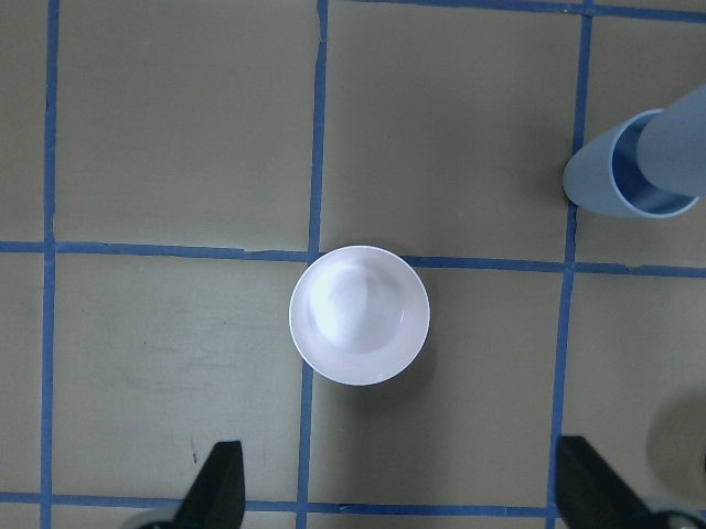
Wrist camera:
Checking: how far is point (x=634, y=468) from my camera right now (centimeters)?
49.5 centimeters.
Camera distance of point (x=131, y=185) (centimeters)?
46.7 centimeters.
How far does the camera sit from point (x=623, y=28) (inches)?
18.5 inches.
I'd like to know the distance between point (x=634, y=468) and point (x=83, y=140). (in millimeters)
605 millimeters.
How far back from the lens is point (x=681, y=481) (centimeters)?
49.7 centimeters.
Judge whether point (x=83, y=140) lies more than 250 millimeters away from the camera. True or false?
True.
